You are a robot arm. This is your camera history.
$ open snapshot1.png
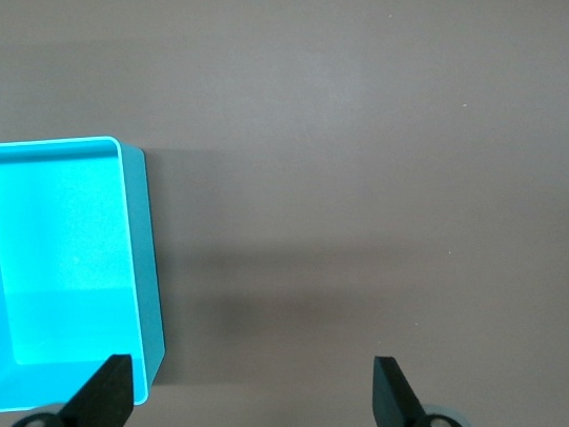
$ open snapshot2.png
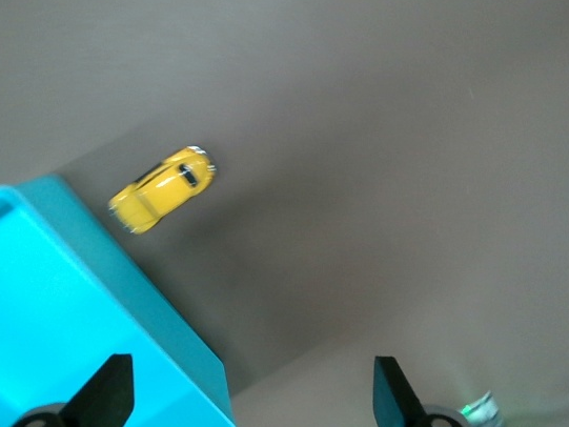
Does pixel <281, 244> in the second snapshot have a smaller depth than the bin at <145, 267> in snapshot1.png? yes
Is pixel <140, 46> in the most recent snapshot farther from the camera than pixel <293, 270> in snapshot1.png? no
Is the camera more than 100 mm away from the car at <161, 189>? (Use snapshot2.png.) yes
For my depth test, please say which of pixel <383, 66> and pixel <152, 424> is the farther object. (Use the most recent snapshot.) pixel <152, 424>
